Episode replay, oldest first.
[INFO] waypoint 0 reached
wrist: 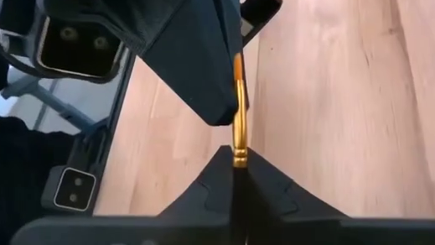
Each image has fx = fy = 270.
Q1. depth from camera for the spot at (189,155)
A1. 296 millimeters

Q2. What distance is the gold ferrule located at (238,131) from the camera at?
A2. 90 millimeters

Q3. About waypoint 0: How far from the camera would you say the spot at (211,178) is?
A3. 76 millimeters

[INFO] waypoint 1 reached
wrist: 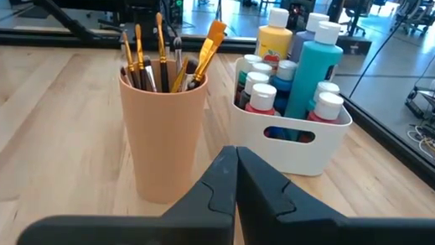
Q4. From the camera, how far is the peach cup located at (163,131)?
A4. 228 millimeters

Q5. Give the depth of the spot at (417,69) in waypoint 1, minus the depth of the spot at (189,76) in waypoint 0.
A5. 3731 millimeters

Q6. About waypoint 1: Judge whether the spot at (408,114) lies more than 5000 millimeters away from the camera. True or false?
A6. False

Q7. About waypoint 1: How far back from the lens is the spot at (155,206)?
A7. 276 millimeters

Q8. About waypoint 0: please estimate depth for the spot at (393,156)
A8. 211 millimeters

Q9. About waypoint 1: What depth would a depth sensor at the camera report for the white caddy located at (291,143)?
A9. 312 millimeters

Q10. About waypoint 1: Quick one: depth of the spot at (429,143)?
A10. 2078 millimeters

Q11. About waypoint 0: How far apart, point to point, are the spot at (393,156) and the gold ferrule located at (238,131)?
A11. 179 millimeters

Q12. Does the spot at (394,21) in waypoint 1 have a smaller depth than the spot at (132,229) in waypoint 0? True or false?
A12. False

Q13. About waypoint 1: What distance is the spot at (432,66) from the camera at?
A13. 3945 millimeters

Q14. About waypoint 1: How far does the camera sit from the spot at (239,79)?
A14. 411 millimeters

